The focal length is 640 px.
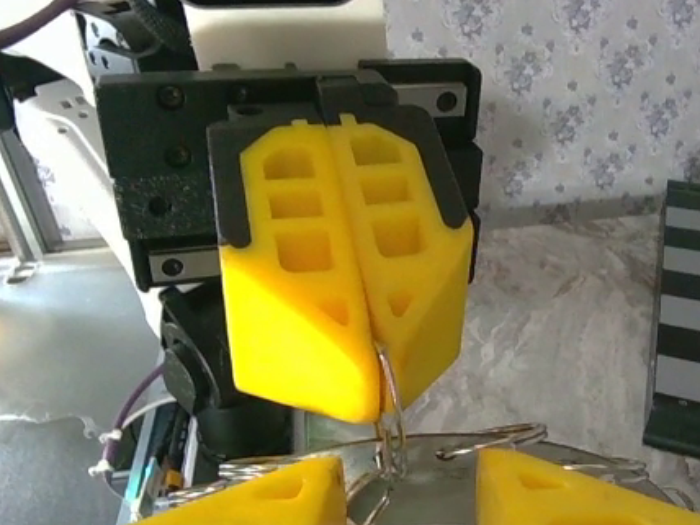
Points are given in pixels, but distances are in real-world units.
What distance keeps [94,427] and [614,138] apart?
615 mm

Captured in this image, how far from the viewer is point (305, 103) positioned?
15.8 cm

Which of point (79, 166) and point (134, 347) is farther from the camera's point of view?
point (134, 347)

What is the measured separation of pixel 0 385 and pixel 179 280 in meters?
0.47

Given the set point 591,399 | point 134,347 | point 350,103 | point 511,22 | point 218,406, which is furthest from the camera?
point 511,22

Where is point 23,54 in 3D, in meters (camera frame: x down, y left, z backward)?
(-0.134, 0.210, -0.425)

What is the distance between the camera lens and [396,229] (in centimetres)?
12.9

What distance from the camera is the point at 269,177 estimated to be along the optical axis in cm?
13.7

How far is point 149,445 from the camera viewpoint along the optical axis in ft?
1.67

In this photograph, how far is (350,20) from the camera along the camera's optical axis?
0.17m

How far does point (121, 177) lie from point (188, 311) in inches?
9.49

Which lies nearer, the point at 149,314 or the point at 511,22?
the point at 149,314

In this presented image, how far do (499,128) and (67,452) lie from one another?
523 millimetres

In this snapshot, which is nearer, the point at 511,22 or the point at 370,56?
the point at 370,56

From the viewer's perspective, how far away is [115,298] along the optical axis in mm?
661

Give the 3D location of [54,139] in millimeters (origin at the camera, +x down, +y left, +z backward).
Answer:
(-82, 196, -441)

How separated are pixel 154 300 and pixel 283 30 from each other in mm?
285

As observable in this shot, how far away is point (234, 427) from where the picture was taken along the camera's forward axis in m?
0.44

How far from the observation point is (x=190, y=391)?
40.1 centimetres

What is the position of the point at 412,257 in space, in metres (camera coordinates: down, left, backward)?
(-0.001, -0.012, -0.122)

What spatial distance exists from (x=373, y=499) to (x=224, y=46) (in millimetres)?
119

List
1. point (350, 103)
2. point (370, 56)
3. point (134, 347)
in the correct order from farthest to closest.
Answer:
point (134, 347) → point (370, 56) → point (350, 103)

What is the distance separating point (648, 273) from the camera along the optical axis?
62.7 cm
